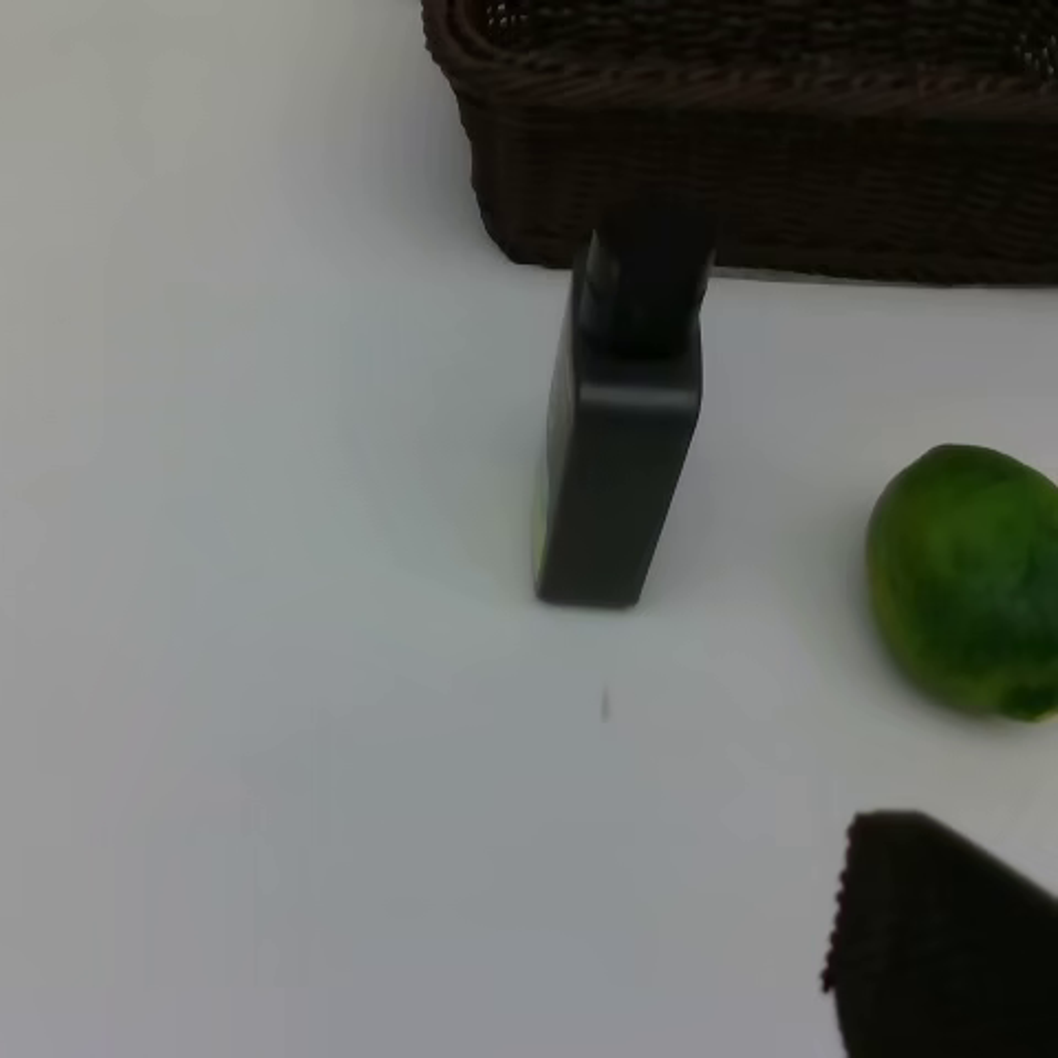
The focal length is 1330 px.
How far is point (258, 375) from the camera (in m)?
0.49
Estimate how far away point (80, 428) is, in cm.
47.1
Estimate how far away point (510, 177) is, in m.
0.48
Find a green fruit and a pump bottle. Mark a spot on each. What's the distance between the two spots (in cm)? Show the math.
Green fruit: pixel (970, 578), depth ≈ 38.1 cm
Pump bottle: pixel (618, 441), depth ≈ 35.7 cm
Difference across the image ≈ 11.0 cm
Depth difference = 38.1 - 35.7 = 2.4 cm
Total distance = sqrt(difference across the image^2 + depth difference^2) = sqrt(11.0^2 + 2.4^2) = 11.3 cm
